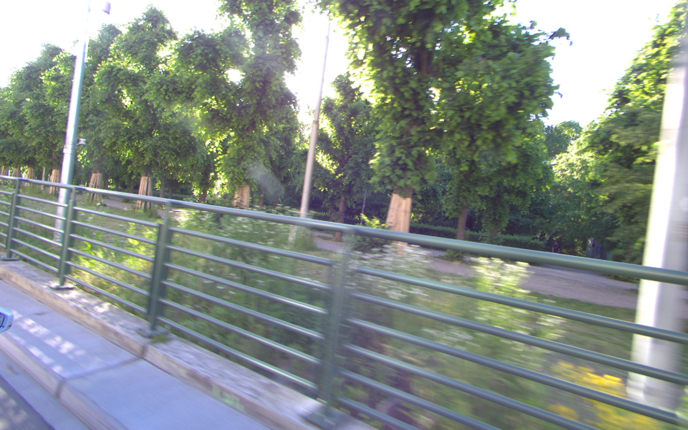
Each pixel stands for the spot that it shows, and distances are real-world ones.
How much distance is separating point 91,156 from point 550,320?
962 inches

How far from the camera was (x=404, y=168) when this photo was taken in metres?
9.68

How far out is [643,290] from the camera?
14282 millimetres

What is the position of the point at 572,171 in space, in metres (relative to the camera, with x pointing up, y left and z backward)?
(6.43, -28.62, -44.60)

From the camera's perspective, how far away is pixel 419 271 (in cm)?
337

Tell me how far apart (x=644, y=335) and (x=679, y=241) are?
516 cm

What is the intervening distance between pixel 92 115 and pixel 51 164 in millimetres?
13626

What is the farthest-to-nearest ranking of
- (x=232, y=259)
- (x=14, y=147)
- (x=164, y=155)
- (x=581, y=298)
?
(x=14, y=147) > (x=164, y=155) > (x=581, y=298) > (x=232, y=259)

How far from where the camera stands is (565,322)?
19.9ft

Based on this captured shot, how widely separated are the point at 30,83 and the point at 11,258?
26.3 m

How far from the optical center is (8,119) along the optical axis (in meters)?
22.2

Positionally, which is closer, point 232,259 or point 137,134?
point 232,259

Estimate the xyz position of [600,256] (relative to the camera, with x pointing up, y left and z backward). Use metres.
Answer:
(-4.88, -41.26, -57.32)

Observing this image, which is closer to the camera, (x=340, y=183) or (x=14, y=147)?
(x=340, y=183)

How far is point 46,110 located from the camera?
62.3 ft

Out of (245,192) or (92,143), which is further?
(92,143)

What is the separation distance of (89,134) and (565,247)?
2750 inches

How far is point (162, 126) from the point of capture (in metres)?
16.9

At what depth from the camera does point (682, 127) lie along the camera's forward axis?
7.18 feet

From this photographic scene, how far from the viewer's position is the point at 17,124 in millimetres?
22513

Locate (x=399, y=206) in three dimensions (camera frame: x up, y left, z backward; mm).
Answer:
(506, -1532, -10012)

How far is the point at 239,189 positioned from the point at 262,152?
1.59 m

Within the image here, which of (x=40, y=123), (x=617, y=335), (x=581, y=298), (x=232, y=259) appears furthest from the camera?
(x=40, y=123)
